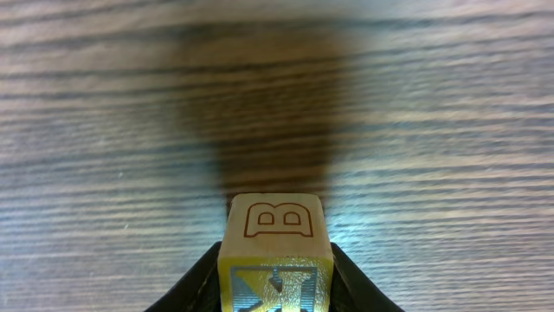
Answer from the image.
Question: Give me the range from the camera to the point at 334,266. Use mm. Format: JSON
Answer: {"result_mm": 75}

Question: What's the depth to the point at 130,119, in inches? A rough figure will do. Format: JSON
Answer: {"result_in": 3}

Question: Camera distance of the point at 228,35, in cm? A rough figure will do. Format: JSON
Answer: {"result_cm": 8}

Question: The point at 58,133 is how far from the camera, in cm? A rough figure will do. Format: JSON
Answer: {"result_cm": 9}

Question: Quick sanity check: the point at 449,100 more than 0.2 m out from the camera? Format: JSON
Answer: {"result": false}

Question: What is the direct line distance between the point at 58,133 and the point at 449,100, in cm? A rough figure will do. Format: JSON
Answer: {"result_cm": 12}

